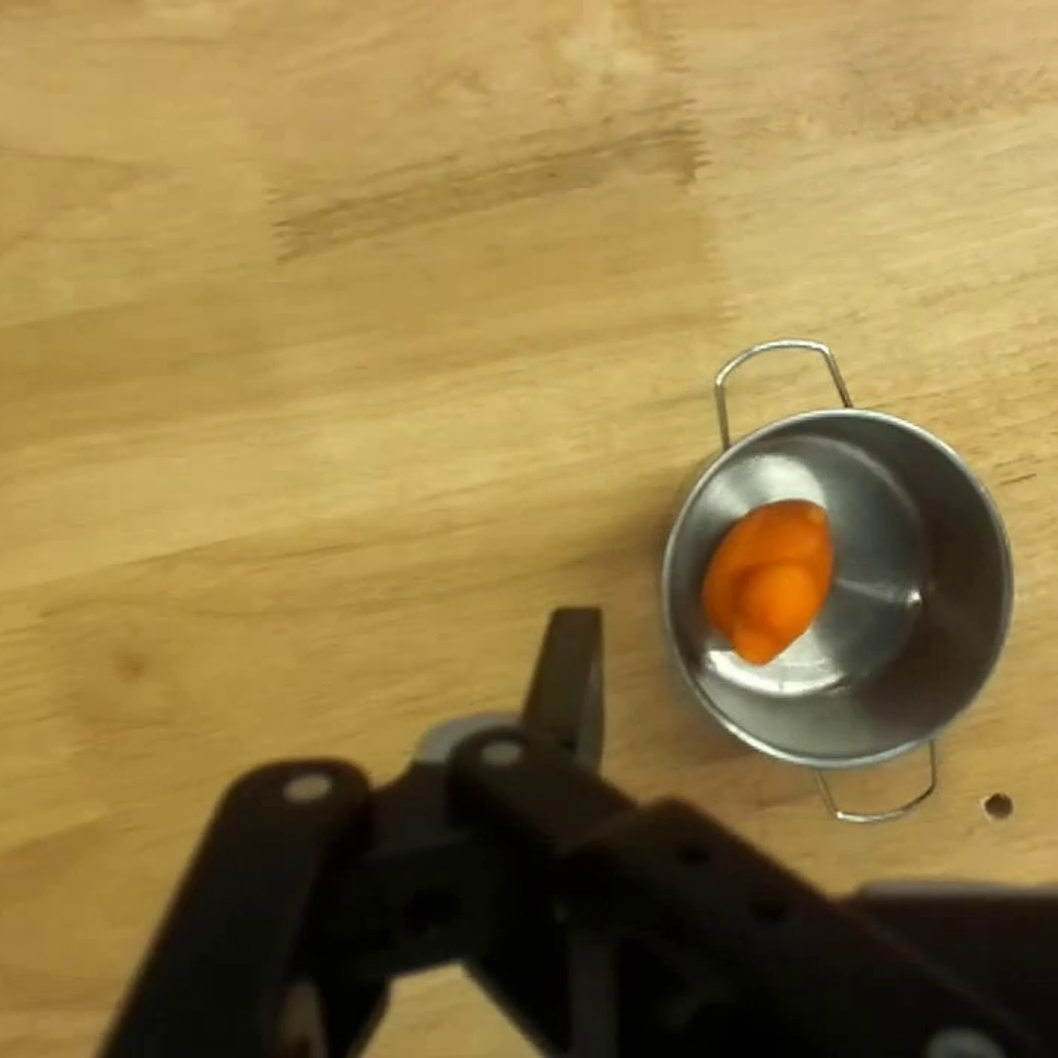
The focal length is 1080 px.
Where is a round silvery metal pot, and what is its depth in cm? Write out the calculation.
Location: (942, 610)
Opposite edges: (678, 515), (1010, 617)
Size in pixels = sqrt((1010 - 678)**2 + (617 - 515)**2) = 347 px
True size ~ 10.1 cm
Depth = focal length * true size / size in pixels = 1080 * 10.1 / 347 = 31.4 cm
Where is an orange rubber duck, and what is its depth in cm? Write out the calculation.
Location: (767, 579)
Opposite edges: (728, 644), (814, 504)
Size in pixels = sqrt((814 - 728)**2 + (644 - 504)**2) = 164 px
True size ~ 4.8 cm
Depth = focal length * true size / size in pixels = 1080 * 4.8 / 164 = 31.6 cm
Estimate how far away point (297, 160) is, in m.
0.327
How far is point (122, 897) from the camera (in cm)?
34.2
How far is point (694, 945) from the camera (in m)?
0.082
